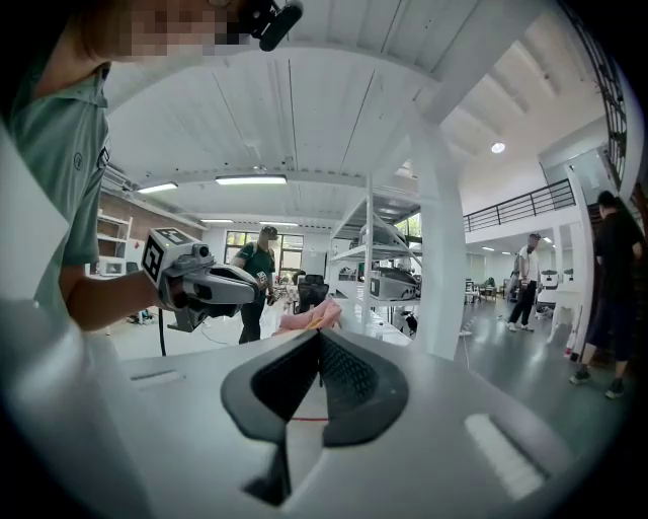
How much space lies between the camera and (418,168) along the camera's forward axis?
1114mm

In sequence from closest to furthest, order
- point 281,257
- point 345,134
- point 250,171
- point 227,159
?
1. point 345,134
2. point 227,159
3. point 250,171
4. point 281,257

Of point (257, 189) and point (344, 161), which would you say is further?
point (257, 189)

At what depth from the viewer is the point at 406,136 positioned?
1.288 m

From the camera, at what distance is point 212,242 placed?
218.58 inches

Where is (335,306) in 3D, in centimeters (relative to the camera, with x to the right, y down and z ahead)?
(16.9, 60.6, 180.7)

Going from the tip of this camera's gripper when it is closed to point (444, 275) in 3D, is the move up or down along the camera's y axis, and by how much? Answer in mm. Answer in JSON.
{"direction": "down", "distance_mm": 73}

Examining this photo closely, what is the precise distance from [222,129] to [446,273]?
116.16 inches

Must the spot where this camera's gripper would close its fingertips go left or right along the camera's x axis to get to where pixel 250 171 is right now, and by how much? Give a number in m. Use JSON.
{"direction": "left", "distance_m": 1.347}

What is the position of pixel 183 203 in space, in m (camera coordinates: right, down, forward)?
(-4.485, -1.741, 3.847)

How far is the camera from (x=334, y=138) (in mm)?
1787

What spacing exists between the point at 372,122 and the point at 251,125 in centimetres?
151.5

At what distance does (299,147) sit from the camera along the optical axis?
2005mm

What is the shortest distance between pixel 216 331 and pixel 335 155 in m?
3.728

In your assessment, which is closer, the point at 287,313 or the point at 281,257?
the point at 287,313

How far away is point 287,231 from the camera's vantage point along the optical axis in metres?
5.712

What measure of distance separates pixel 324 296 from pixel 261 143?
8.896ft

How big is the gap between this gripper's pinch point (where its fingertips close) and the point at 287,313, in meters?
3.426

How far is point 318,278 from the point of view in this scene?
268.9 centimetres

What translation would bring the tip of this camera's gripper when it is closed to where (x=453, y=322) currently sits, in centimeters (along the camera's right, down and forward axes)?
(95.3, 42.3, 75.0)

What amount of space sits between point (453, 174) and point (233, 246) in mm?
6614

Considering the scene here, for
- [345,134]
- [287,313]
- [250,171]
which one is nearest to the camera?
[345,134]

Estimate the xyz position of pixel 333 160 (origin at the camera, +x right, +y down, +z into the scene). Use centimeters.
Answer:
(19.6, -158.3, 228.5)

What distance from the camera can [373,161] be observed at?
219.1 centimetres

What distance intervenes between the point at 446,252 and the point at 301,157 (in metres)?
2.405

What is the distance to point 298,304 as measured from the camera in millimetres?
2899

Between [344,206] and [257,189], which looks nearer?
[257,189]
